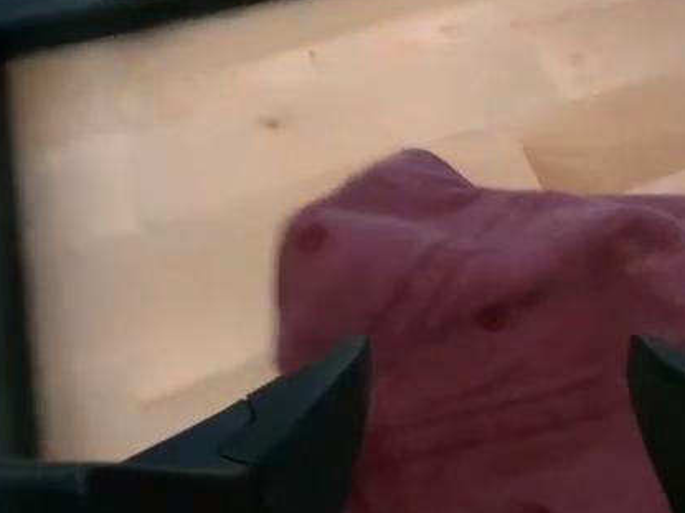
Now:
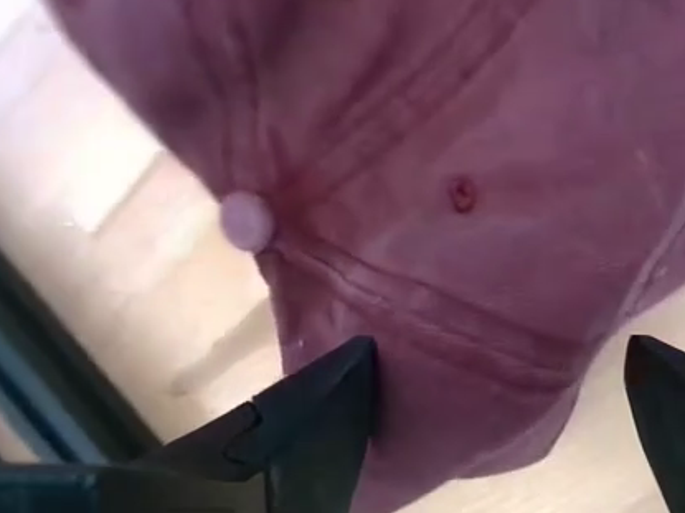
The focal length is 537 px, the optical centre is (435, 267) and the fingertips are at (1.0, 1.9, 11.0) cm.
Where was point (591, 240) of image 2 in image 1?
out of view
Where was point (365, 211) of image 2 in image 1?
[419, 495]
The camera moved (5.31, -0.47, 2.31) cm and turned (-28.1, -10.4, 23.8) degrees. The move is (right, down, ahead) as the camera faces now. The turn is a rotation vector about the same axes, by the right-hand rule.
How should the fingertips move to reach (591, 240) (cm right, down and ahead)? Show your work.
In image 1: out of view, so can't triangulate
Depth ≈ 11.0 cm
Right of the camera = (x − centre x) × depth ÷ focal length = (591 − 435) × 11.0 ÷ 537 = 3.2 cm
Down from the camera = (y − centre y) × depth ÷ focal length = (240 − 267) × 11.0 ÷ 537 = -0.6 cm
Offset = (right, down, depth) − fingertips = (3.2, -0.6, 11.0) − (1.0, 1.9, 11.0) = (2.2, -2.5, 0.0) cm
If I closed now, would that point be between the fingertips? no
